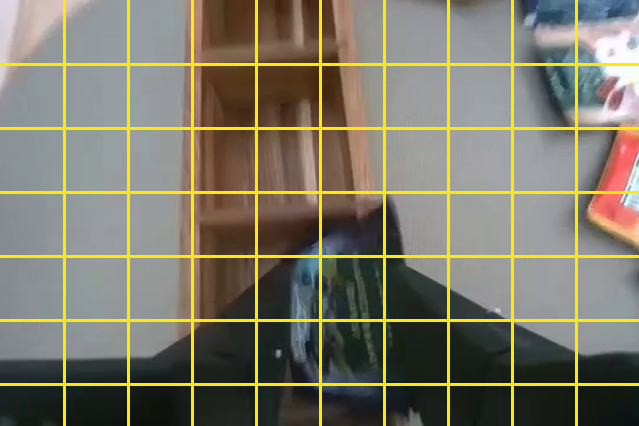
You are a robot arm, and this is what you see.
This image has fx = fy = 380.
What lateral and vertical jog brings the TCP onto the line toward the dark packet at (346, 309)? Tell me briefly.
The move is 0.1 inches right and 0.8 inches down.

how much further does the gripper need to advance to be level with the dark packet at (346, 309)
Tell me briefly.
0.6 inches in the pointing direction.

